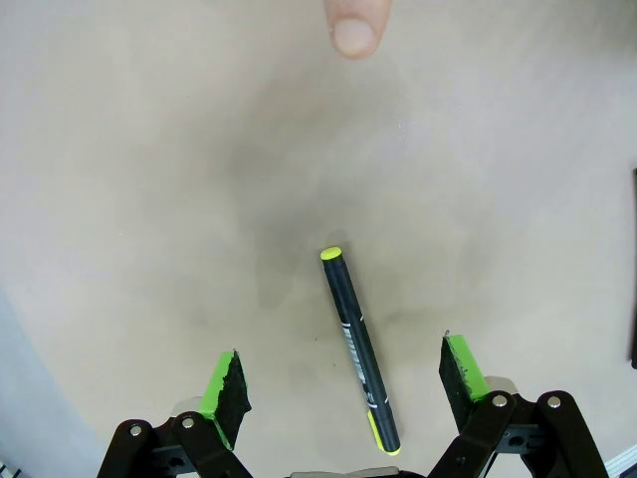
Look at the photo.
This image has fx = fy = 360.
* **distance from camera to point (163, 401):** 19 cm
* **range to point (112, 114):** 15 cm
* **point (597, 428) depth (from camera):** 19 cm
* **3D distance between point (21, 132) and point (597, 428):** 44 cm
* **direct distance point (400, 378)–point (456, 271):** 6 cm
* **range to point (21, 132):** 15 cm
